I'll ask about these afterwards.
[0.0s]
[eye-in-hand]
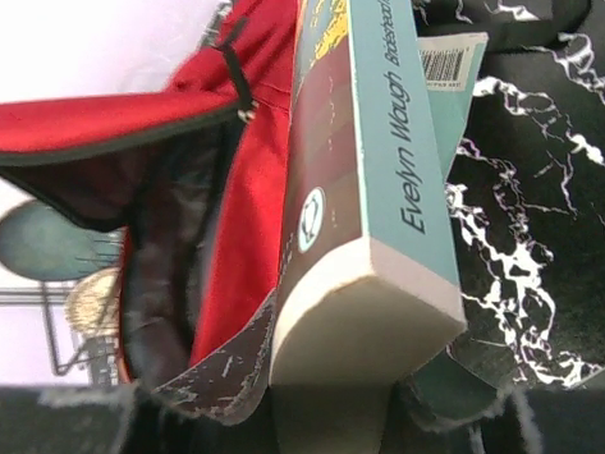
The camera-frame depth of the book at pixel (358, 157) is 7.2 cm.
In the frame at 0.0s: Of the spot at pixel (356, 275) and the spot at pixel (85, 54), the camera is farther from the spot at pixel (85, 54).
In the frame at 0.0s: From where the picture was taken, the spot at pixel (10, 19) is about 69.6 cm away.
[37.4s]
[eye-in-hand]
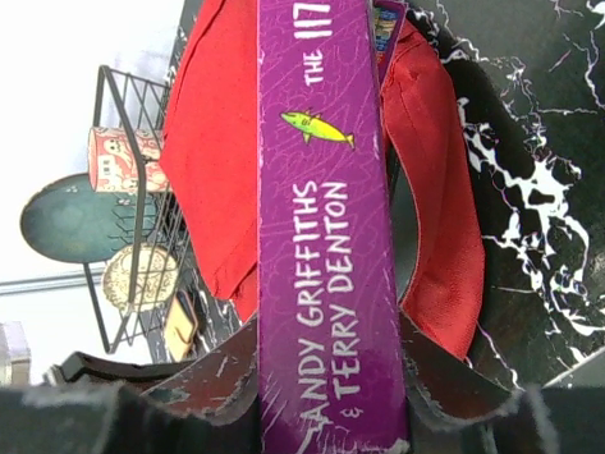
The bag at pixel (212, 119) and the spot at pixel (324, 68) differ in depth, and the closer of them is the spot at pixel (324, 68).
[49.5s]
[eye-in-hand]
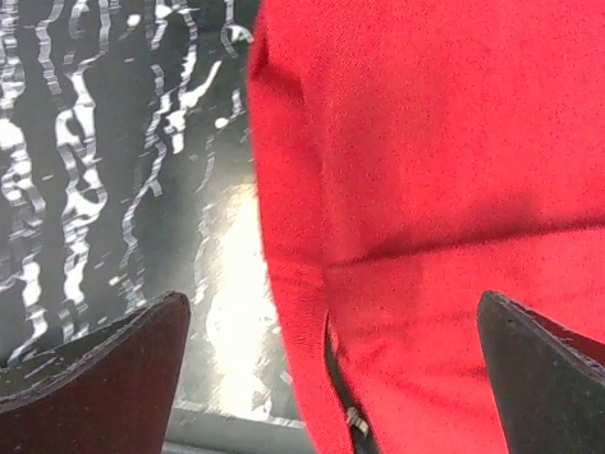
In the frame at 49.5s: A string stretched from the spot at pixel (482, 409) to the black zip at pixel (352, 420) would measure 7.5 cm.
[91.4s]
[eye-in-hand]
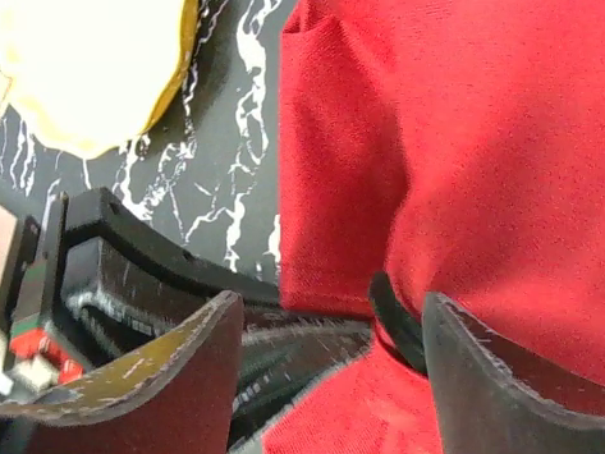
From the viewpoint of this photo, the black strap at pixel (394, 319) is 16.6 cm away.
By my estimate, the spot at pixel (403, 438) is 22.1 cm from the camera.
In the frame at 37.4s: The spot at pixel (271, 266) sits 8.0 cm from the camera.
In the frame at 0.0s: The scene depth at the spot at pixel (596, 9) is 35.2 cm.
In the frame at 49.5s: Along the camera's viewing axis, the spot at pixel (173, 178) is 34.2 cm out.
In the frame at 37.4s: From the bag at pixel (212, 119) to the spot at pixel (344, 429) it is 45.5 cm.
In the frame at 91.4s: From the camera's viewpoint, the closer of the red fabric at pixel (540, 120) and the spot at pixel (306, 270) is the red fabric at pixel (540, 120).
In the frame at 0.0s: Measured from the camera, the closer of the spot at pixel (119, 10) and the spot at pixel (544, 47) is the spot at pixel (544, 47).
